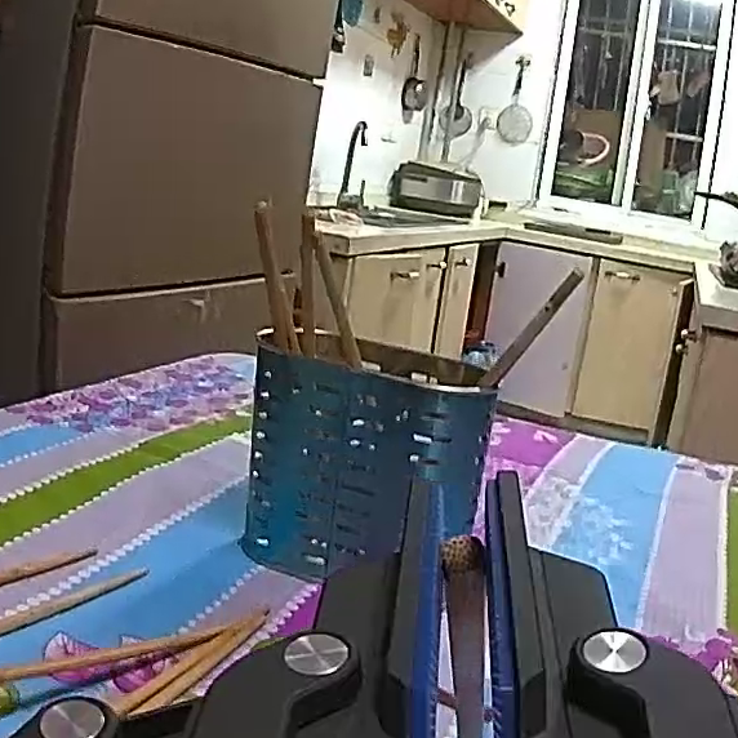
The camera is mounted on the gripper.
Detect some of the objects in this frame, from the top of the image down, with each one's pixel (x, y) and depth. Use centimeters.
- wooden cabinet: [462, 259], 268.3 cm
- wooden cabinet: [628, 343], 306.3 cm
- blue metal utensil holder: [338, 449], 44.6 cm

